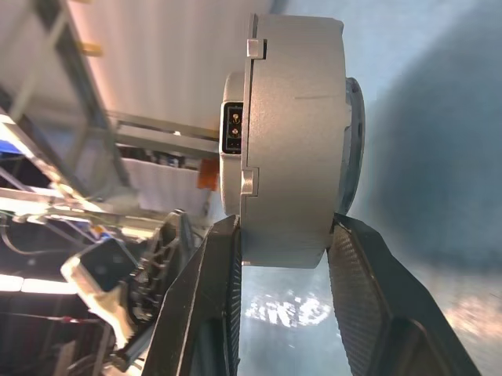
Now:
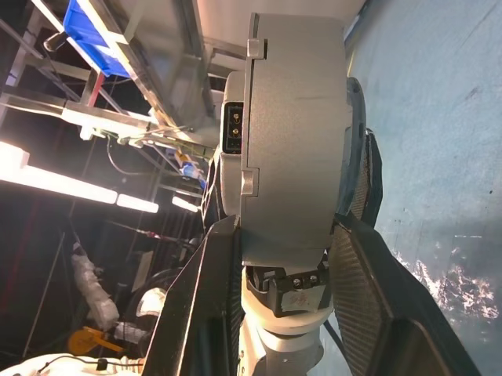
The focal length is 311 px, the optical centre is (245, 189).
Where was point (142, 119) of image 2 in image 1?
[44, 194]
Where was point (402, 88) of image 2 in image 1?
hidden
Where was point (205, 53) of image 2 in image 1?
[111, 125]
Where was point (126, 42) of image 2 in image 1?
[13, 122]
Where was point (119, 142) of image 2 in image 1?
[17, 220]
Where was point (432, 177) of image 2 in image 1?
hidden
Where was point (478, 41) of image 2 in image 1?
hidden
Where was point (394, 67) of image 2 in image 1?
hidden
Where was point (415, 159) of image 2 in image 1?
hidden
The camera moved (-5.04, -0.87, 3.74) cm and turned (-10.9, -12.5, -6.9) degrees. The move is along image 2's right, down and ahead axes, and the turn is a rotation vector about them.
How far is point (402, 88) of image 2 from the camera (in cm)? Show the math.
In image 1: hidden, so can't triangulate
Depth ≈ 36.4 cm
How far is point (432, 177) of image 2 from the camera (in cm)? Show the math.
In image 1: hidden, so can't triangulate
Depth ≈ 25.7 cm
